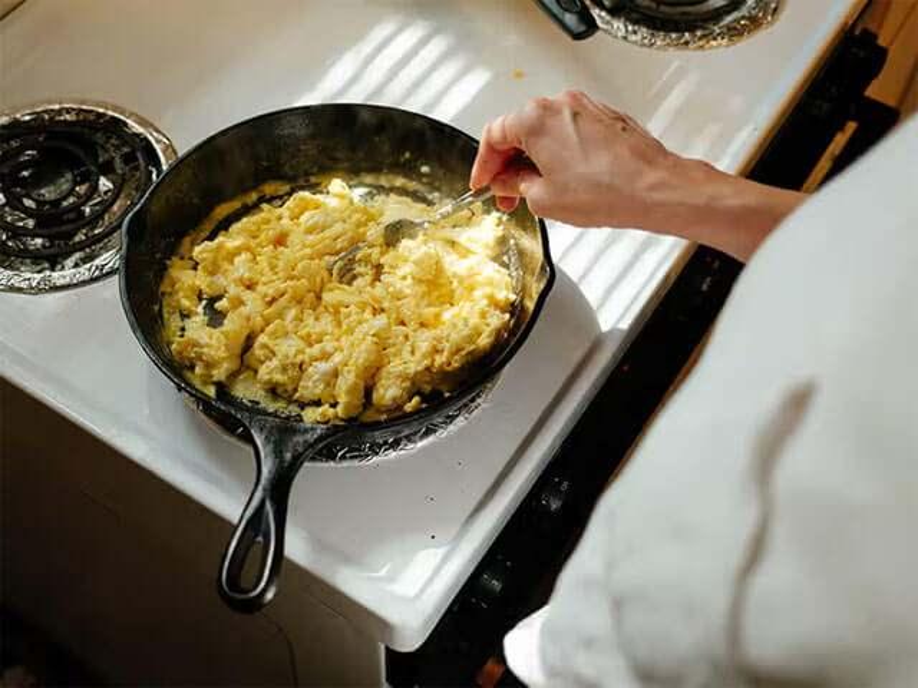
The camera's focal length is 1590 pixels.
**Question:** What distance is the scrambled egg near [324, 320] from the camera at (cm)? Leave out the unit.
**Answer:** 98.0

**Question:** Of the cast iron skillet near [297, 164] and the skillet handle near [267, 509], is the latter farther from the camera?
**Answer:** Nope.

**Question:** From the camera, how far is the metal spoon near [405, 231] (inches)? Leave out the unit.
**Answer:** 40.8

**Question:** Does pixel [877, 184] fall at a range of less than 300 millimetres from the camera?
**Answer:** Nope.

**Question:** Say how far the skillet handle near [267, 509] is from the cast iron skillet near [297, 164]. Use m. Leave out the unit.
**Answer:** 0.306

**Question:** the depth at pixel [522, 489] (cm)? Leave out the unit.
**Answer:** 94.6

